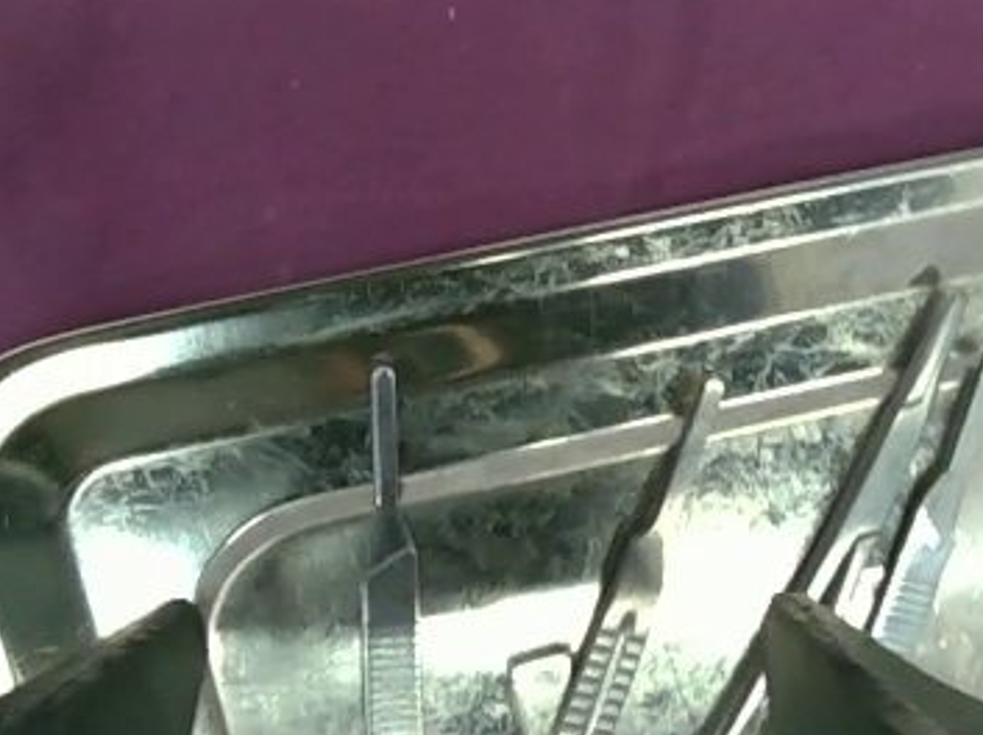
**Question:** Where in the image can you see a flat scalpel handle? Answer "N/A" if you can't see it.
**Answer:** (394,733)

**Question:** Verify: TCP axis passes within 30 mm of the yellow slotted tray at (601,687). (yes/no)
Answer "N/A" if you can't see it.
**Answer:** N/A

**Question:** Where in the image do you see the tray, and how far from the camera (in mm)? Answer "N/A" if you can't see it.
**Answer:** (555,288), 174 mm

